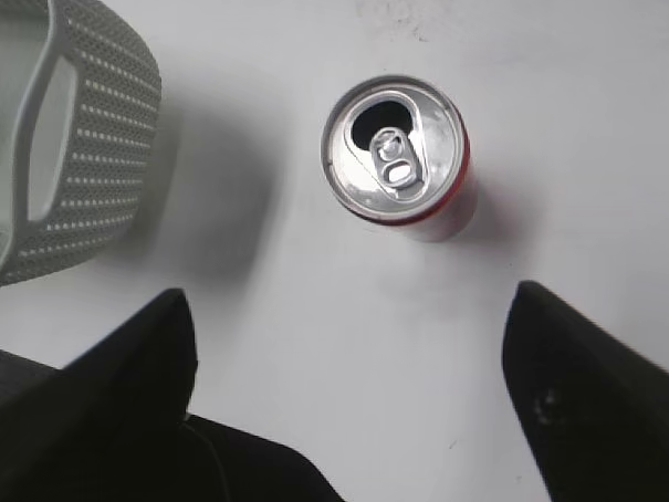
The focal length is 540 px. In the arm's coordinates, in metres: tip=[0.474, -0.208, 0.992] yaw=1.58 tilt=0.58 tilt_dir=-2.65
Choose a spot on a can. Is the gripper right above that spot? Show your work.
Can: pixel (396, 158)
Going straight down, the gripper lands at: (442, 286)
Gap right in the image ≈ -0.001 m
Gap up in the image ≈ 0.049 m
Image right, in the arm's axes = (cos(yaw), sin(yaw)) = (cos(1.58), sin(1.58)) = (-0.009, 1.000)
Image up, in the arm's axes = (-sin(yaw), cos(yaw)) = (-1.000, -0.009)
Move = gap right · image right + gap up · image up = -0.001 · (-0.009, 1.000) + 0.049 · (-1.000, -0.009) = (-0.049, -0.001) m
New position = tip + move = (0.474, -0.208) + (-0.049, -0.001) = (0.425, -0.209) m
Distance to move = √((-0.049)² + (-0.001)²) = 0.049 m
Lined up (within 0.02 m)? 0.049 ≥ 0.02, so no
